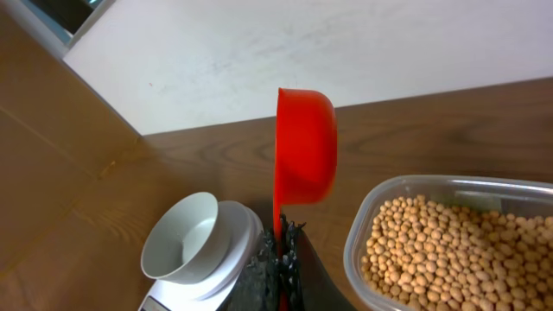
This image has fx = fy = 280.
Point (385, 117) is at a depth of forty-three centimetres.
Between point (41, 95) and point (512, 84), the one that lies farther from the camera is point (41, 95).
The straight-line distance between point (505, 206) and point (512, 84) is twenty-four centimetres.
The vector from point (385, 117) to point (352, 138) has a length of six centimetres.
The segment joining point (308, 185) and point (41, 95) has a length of one hundred eight centimetres.
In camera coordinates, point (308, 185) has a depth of ten centimetres.
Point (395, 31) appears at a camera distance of thirty-seven centimetres.
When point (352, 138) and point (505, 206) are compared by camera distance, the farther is point (352, 138).
